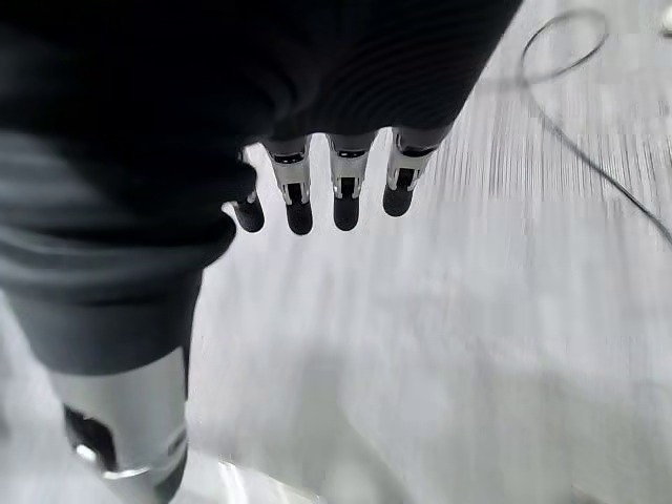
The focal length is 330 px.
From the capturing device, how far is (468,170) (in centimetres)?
62.3

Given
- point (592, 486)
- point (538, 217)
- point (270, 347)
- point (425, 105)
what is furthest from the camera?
point (270, 347)

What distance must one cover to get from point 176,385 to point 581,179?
675mm

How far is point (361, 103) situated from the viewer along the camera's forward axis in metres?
0.065

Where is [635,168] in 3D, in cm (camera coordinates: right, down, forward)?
(48.6, -15.5, 50.8)

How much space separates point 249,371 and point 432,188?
53.8 centimetres

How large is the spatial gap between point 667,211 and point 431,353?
0.401m

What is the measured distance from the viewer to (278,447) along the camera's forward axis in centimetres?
65.0

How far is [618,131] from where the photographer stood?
1.739 ft

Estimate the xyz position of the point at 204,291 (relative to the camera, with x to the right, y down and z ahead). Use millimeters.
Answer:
(-297, 58, 849)

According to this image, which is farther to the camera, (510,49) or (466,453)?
(510,49)

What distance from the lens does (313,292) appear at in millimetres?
704

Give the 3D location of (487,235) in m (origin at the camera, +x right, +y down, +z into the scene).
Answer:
(0.292, -0.057, 0.578)

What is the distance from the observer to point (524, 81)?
2.024ft

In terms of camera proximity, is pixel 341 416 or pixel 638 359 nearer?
pixel 638 359

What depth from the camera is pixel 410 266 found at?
0.626 meters

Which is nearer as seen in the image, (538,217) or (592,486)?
(592,486)

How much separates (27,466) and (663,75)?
5.097ft

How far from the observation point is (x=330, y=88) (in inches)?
2.34

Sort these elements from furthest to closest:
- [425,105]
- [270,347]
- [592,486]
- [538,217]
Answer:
[270,347] → [538,217] → [592,486] → [425,105]

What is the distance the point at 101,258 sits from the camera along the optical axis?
4.8 centimetres

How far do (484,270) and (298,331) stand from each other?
0.373m

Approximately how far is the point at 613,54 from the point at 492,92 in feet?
0.628
